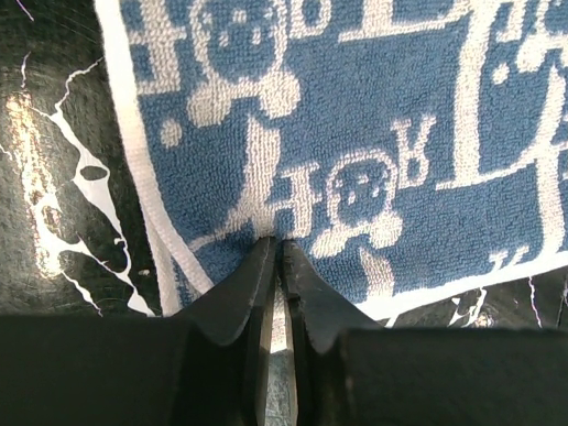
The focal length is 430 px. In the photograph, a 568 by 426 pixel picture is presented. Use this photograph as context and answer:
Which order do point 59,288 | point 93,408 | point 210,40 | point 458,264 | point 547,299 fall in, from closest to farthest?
point 93,408 → point 210,40 → point 59,288 → point 458,264 → point 547,299

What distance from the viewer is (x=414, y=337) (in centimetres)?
3.7

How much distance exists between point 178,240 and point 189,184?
19 millimetres

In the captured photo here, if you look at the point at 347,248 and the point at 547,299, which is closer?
the point at 347,248

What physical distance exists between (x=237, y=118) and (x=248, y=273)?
47 millimetres

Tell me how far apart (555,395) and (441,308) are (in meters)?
0.174

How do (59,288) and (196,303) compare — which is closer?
(196,303)

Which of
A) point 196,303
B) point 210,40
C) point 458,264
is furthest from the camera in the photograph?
point 458,264

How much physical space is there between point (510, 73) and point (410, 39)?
0.136ft

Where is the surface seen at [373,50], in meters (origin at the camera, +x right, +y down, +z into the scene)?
(0.028, -0.051, 0.131)

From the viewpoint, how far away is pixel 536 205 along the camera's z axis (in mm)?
164

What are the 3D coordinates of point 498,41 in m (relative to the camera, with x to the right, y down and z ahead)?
(0.072, -0.058, 0.141)

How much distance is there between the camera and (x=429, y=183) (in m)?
0.150

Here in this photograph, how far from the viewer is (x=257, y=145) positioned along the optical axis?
0.131 meters

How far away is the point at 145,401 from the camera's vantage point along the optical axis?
3.8 centimetres

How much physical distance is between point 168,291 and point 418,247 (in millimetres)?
88

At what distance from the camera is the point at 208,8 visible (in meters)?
0.115

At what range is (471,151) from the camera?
5.94 inches

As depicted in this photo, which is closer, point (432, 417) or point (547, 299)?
point (432, 417)

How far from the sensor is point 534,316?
216mm

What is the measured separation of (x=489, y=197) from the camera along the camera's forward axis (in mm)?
158

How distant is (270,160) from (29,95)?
72mm

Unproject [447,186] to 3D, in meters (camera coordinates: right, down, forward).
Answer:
(0.058, -0.009, 0.152)
